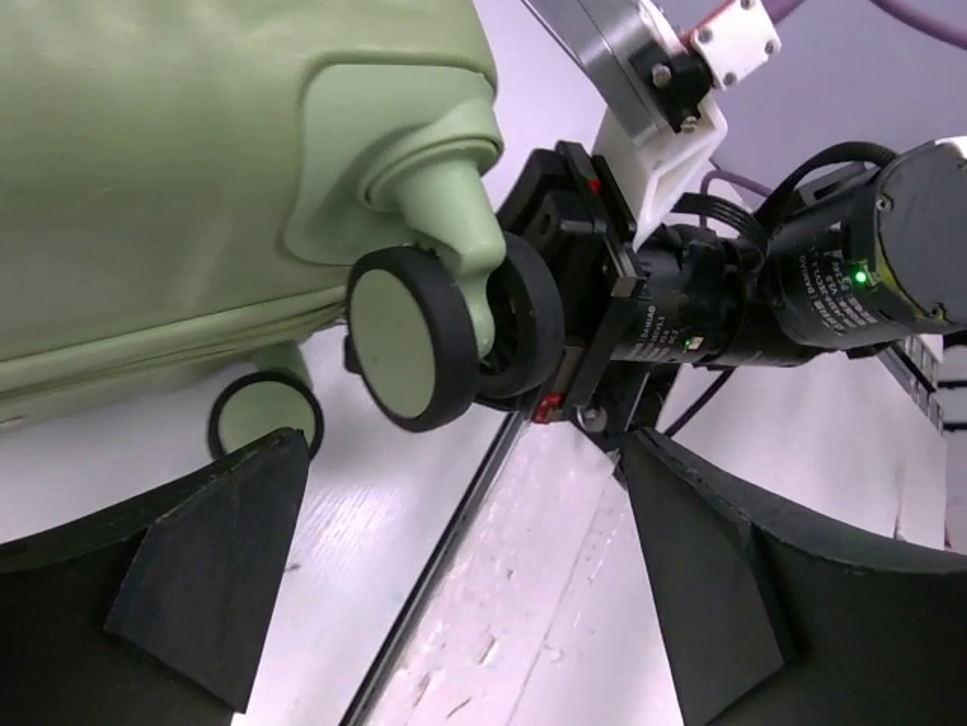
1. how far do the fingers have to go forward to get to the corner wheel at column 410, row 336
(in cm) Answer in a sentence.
Projected onto the approach axis, the distance from the fingertips to the corner wheel at column 410, row 336 comes to 4.3 cm.
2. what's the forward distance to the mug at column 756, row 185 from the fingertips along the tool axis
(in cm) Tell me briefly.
The camera can't see the mug from here.
